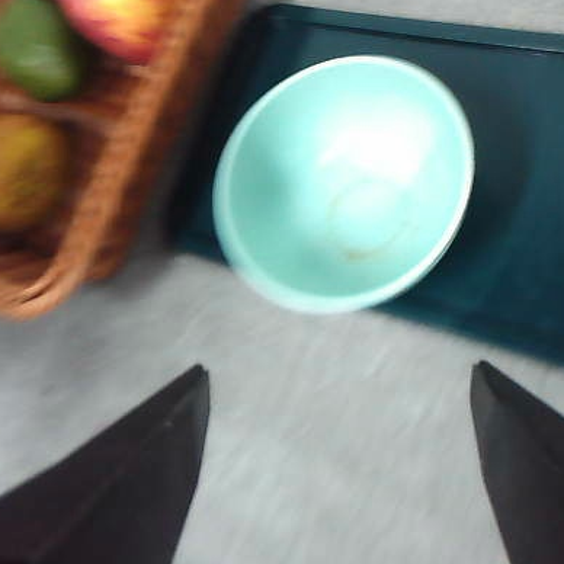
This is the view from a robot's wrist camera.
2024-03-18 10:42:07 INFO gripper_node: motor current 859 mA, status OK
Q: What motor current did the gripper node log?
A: The gripper node logged a motor current of 859 mA.
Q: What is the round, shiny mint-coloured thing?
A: It is an empty-looking bowl.
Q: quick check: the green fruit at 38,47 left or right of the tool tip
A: Left.
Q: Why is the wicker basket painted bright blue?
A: It isn't blue; it's orange-brown.
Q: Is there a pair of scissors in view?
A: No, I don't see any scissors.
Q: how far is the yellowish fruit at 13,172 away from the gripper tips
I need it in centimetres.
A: About 30.9 centimetres.
